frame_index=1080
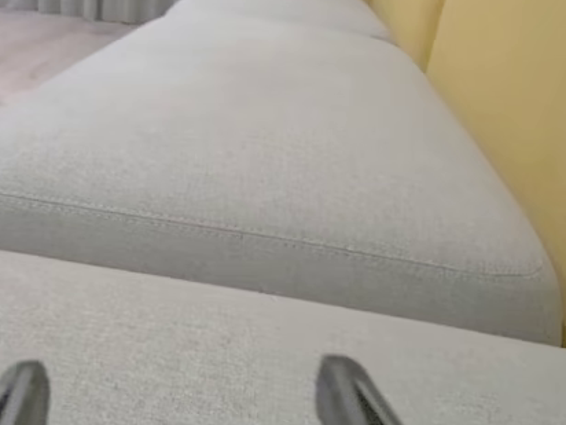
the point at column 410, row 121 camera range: 0.838 m
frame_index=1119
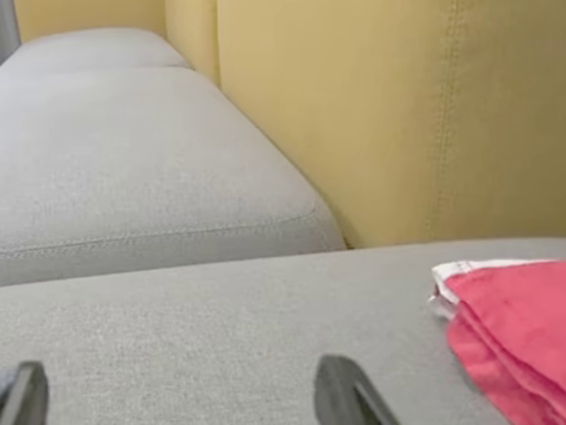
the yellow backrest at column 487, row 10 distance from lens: 0.610 m
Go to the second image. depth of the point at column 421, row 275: 0.453 m
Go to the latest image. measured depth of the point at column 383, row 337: 0.365 m
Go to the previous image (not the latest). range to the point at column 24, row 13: 3.496 m
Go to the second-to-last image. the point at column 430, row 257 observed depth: 0.547 m
